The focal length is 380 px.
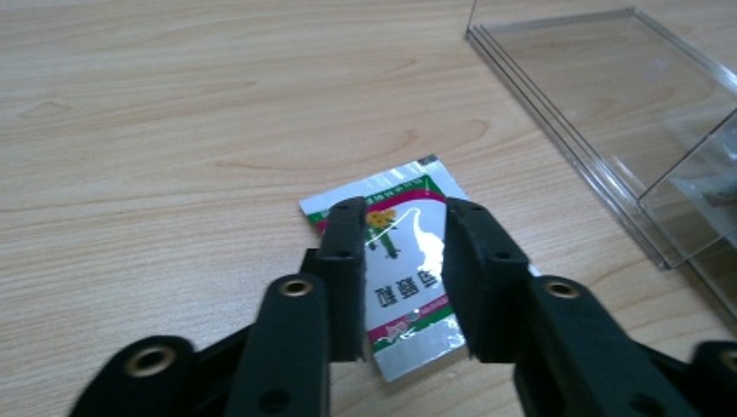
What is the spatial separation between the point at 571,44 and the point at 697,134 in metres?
0.096

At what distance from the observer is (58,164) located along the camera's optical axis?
168 millimetres

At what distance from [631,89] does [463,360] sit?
209 millimetres

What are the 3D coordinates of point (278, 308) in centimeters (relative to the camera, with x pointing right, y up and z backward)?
(-1.5, -1.7, -6.4)

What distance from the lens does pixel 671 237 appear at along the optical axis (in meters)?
0.154

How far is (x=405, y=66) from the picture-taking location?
9.05 inches

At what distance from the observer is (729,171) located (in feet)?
0.423

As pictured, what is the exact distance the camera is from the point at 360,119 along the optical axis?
20.0cm

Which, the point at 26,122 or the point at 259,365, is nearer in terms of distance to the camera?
the point at 259,365

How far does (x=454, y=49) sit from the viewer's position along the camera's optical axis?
0.807 feet

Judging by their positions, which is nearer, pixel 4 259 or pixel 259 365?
pixel 259 365

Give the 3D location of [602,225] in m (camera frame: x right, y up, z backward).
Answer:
(0.107, -0.007, -0.172)

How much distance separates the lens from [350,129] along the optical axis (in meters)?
0.195

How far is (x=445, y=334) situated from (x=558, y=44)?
0.731 ft

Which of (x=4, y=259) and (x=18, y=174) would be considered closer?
(x=4, y=259)

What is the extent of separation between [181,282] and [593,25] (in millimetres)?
317

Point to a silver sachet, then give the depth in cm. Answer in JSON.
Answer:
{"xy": [400, 261], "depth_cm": 13.4}

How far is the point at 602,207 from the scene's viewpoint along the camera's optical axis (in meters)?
0.177
